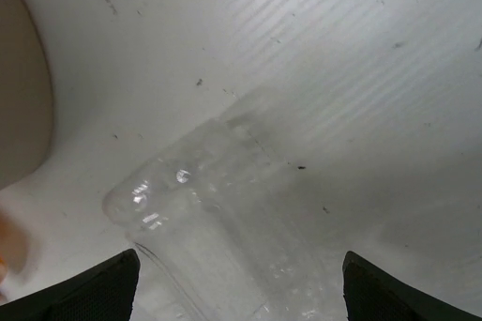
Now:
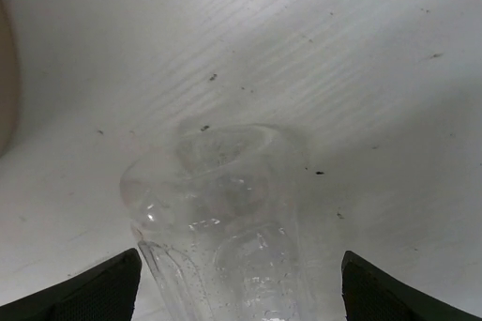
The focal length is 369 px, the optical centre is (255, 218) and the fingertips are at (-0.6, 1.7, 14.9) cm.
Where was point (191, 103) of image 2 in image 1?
[183, 107]
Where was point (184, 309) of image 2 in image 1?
[193, 302]
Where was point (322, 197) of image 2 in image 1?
[305, 192]
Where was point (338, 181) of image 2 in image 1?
[318, 175]
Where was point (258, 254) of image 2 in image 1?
[247, 247]
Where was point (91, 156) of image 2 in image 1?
[110, 157]
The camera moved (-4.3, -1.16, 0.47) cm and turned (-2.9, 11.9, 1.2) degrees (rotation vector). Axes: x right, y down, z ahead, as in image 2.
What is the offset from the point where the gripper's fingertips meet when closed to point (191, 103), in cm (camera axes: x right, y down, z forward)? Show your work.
In image 1: (183, 107)
Lens distortion: small
With the camera's turn undone = (183, 107) rotated by (2.9, -11.9, -1.2) degrees = (94, 80)
Disparity in x = 94 - 191 = -97 px
Pixels from centre = 94 - 255 = -161 px
Depth = (focal length · move right - pixels from centre · move ahead) / disparity = (369 · (-4.3) - (-161) · 0.47) / (-97) = (-1586.7 - (-75.67)) / (-97) = -1511.03 / (-97) = 15.6 cm
Right of the camera = (x - centre x) · depth / focal length = (191 - 255) · 15.6 / 369 = -2.7 cm
Down from the camera = (y - centre y) · depth / focal length = (103 - 218) · 15.6 / 369 = -4.9 cm
Offset = (right, down, depth) - fingertips = (-2.7, -4.9, 15.6) - (-0.6, 1.7, 14.9) = (-2.1, -6.6, 0.7) cm
Between the fingers? no
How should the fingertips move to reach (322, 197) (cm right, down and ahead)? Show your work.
In image 1: (305, 192)
Lens distortion: small
With the camera's turn undone = (305, 192) rotated by (2.9, -11.9, -1.2) degrees = (227, 173)
Disparity in x = 227 - 322 = -95 px
Pixels from centre = 227 - 255 = -28 px
Depth = (focal length · move right - pixels from centre · move ahead) / disparity = (369 · (-4.3) - (-28) · 0.47) / (-95) = (-1586.7 - (-13.16)) / (-95) = -1573.54 / (-95) = 16.6 cm
Right of the camera = (x - centre x) · depth / focal length = (322 - 255) · 16.6 / 369 = 3.0 cm
Down from the camera = (y - centre y) · depth / focal length = (197 - 218) · 16.6 / 369 = -0.9 cm
Offset = (right, down, depth) - fingertips = (3.0, -0.9, 16.6) - (-0.6, 1.7, 14.9) = (3.6, -2.6, 1.7) cm
Between the fingers? no
